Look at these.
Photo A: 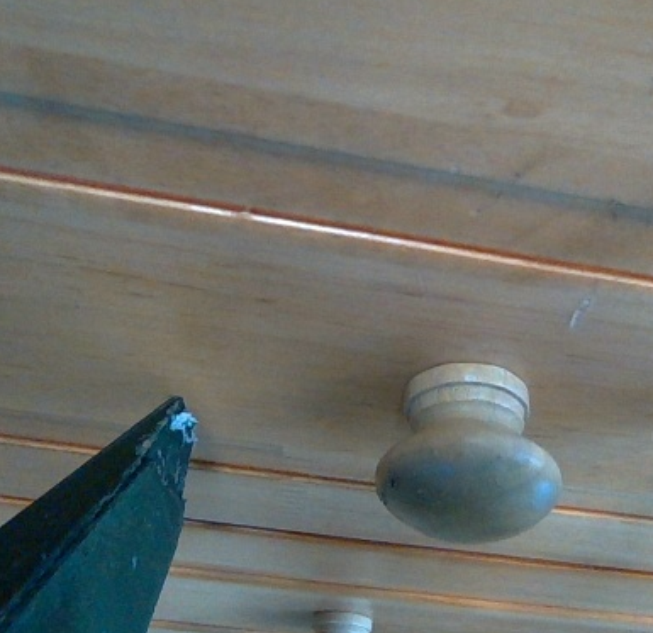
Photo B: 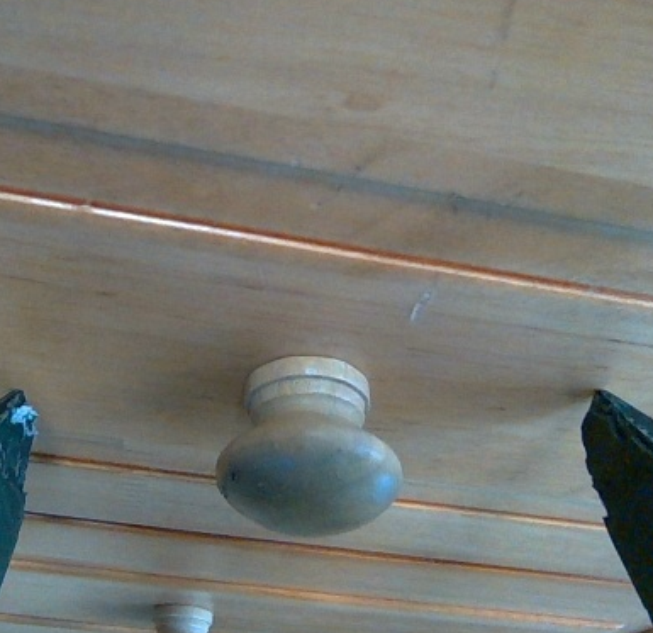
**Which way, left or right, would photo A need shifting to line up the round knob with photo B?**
left

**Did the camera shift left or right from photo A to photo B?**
right

